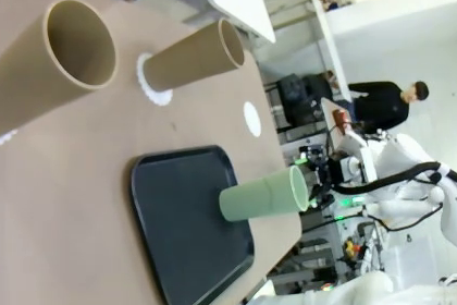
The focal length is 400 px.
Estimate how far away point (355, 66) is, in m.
5.054
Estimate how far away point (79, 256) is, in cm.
43.4
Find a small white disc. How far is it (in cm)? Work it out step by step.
Position in the image: (252, 119)
Edge pixels: (247, 101), (257, 137)
Apparent span = sqrt((257 - 247)^2 + (137 - 101)^2) = 37 px
True span: about 10.1 cm
Depth = focal length * true span / apparent span = 400 * 10.1 / 37 = 109.2 cm
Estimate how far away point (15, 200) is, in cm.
36.4
